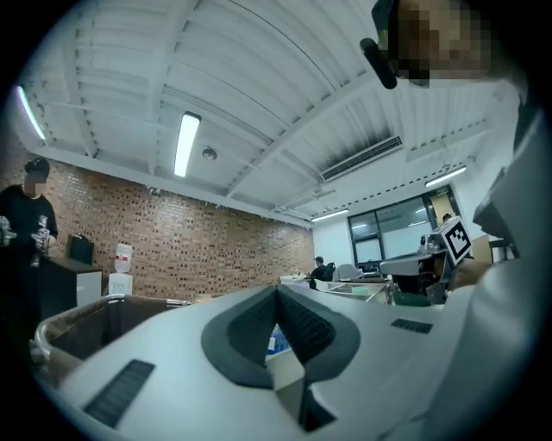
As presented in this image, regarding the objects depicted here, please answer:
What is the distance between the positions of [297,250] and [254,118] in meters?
4.355

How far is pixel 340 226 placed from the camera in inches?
206.24

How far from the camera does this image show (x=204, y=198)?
316.1 centimetres

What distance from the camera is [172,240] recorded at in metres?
2.358

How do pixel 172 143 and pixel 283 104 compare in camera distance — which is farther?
pixel 172 143

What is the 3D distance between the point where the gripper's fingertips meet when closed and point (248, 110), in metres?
2.375

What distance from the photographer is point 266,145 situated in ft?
7.588

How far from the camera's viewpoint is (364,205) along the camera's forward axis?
15.104 feet

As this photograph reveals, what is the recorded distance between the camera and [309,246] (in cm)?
547.5

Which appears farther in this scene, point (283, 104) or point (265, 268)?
point (265, 268)

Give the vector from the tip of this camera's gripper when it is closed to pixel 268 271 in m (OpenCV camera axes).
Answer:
(-0.336, 1.621, 3.600)

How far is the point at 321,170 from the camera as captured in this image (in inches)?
116.10

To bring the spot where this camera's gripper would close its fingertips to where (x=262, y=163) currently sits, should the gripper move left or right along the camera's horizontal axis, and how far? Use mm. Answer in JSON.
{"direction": "left", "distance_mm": 344}

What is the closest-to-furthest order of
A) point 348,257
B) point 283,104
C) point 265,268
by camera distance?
point 283,104, point 265,268, point 348,257

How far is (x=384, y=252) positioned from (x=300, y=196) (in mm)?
3764

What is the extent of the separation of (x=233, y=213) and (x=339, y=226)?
424.5 centimetres

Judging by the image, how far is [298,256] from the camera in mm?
4816

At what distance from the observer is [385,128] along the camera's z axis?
1.739 metres

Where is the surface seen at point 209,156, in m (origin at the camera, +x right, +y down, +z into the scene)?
(-1.086, -0.923, 1.763)

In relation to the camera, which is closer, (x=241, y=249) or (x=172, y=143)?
(x=172, y=143)

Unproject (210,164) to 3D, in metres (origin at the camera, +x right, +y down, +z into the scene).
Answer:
(-1.555, -1.160, 2.640)

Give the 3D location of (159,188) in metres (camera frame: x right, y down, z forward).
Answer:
(-2.879, -0.672, 2.449)

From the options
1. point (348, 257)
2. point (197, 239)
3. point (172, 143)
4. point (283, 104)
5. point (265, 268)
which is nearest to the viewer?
point (283, 104)

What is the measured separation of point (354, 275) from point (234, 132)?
3452 millimetres

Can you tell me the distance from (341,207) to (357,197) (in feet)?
2.731

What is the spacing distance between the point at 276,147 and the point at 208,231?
246.9 centimetres

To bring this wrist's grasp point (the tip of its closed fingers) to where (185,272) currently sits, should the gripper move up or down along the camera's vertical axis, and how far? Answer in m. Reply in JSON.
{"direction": "down", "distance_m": 1.168}
